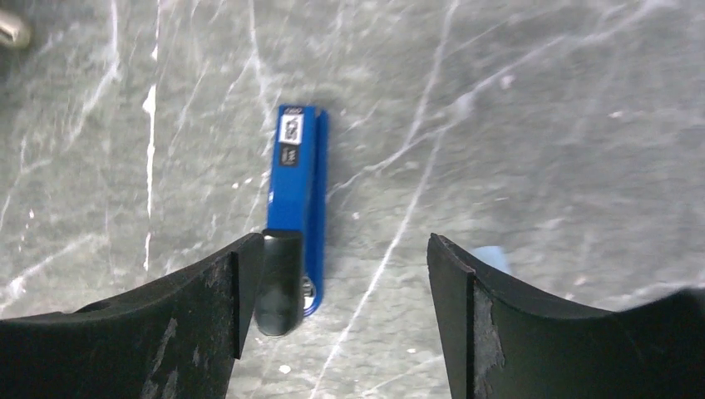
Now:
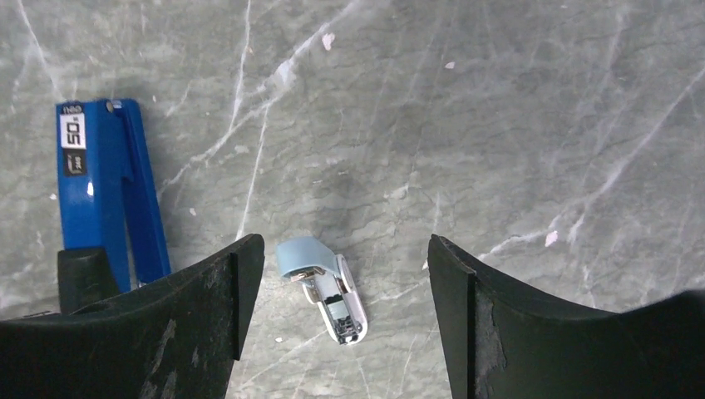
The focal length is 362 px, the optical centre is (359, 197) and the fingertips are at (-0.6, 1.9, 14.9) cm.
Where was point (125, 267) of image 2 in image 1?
[306, 254]
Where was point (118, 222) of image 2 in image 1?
[307, 213]
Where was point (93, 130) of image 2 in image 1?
[308, 129]
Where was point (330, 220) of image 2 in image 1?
[482, 241]
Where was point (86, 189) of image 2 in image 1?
[295, 179]
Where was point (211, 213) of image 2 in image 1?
[372, 219]
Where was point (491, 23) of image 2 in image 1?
[660, 82]
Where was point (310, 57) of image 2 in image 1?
[488, 93]
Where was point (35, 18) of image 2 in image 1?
[261, 37]
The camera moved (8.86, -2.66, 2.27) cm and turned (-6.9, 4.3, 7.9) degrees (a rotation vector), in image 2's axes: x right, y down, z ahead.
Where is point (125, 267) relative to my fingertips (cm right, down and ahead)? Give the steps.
Match in image 1: (306, 254)
Lens distortion: small
With the camera's turn undone = (306, 254) rotated by (6.9, -4.3, -7.9) degrees = (284, 219)
Disparity in x = 284 − 125 = 159 px
Pixels from centre = 284 − 359 = -75 px
Depth = (focal length × move right − pixels from centre × move ahead) ÷ disparity = (362 × 8.86 − (-75) × 2.27) ÷ 159 = (3207.32 − (-170.25)) ÷ 159 = 3377.57 ÷ 159 = 21.2 cm
Right of the camera = (x − centre x) × depth ÷ focal length = (125 − 359) × 21.2 ÷ 362 = -13.7 cm
Down from the camera = (y − centre y) × depth ÷ focal length = (267 − 197) × 21.2 ÷ 362 = 4.1 cm
Offset = (right, down, depth) − fingertips = (-13.7, 4.1, 21.2) − (-0.6, 1.9, 14.9) = (-13.1, 2.2, 6.3) cm
Between the fingers? no
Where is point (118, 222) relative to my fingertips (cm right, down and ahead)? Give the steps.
Match in image 1: (307, 213)
Lens distortion: small
With the camera's turn undone = (307, 213) rotated by (6.9, -4.3, -7.9) degrees = (279, 178)
Disparity in x = 279 − 118 = 161 px
Pixels from centre = 279 − 359 = -80 px
Depth = (focal length × move right − pixels from centre × move ahead) ÷ disparity = (362 × 8.86 − (-80) × 2.27) ÷ 161 = (3207.32 − (-181.6)) ÷ 161 = 3388.92 ÷ 161 = 21.0 cm
Right of the camera ≈ -14.1 cm
Down from the camera ≈ 1.5 cm
Offset = (right, down, depth) − fingertips = (-14.1, 1.5, 21.0) − (-0.6, 1.9, 14.9) = (-13.5, -0.4, 6.1) cm
Between the fingers? no
